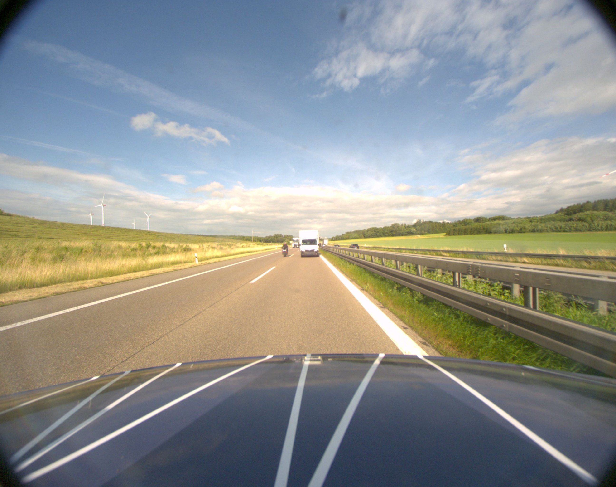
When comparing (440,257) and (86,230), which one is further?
(86,230)

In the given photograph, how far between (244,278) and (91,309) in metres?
5.49

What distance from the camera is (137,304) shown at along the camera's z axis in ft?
21.2

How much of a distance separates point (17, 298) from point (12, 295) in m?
0.96

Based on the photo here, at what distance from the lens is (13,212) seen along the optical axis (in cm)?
5884

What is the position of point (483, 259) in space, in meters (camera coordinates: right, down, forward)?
(15.92, 1.26, 19.76)

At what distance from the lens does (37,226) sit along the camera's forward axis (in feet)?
142

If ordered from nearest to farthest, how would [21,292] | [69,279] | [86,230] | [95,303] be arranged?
[95,303] < [21,292] < [69,279] < [86,230]

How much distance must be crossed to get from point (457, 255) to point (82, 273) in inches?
1229

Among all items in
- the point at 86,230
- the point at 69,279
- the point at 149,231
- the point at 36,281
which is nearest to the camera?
the point at 36,281

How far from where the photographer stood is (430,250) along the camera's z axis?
28.9m

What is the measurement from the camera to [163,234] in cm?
7626

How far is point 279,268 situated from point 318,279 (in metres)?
5.34

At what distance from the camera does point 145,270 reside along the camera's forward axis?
16304mm

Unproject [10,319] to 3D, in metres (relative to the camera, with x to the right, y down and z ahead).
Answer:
(-7.67, 1.90, 5.55)

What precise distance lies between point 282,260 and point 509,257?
1928 cm

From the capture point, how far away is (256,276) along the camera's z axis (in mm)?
11421

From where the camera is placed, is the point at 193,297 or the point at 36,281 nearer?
the point at 193,297

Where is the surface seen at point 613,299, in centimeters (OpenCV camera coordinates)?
(442, 78, 314)

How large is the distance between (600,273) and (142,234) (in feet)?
278

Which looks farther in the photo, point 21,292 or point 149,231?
point 149,231

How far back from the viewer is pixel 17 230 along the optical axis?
1336 inches

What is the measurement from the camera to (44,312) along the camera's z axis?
6166 mm
